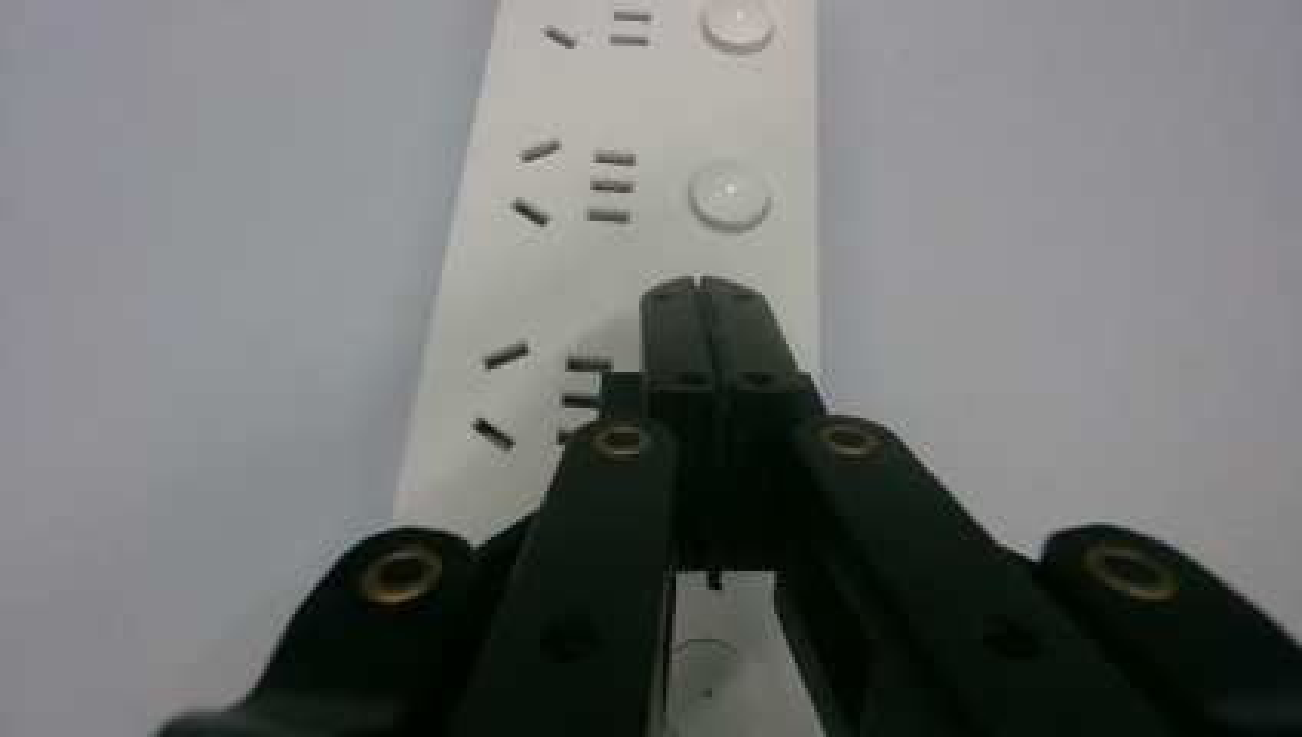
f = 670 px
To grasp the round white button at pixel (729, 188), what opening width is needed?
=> ~0.6 inches
